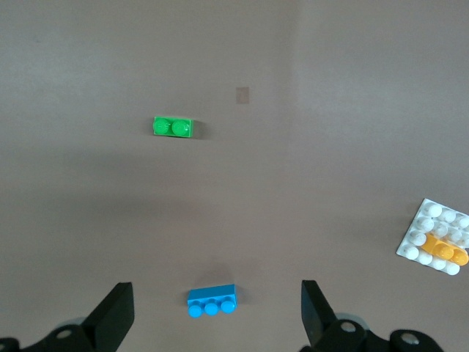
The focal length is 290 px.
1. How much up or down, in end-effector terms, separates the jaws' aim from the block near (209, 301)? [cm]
Down: 20.7 centimeters
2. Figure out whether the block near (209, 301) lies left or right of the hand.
Left
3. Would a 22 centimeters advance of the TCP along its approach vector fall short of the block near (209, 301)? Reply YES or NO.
YES
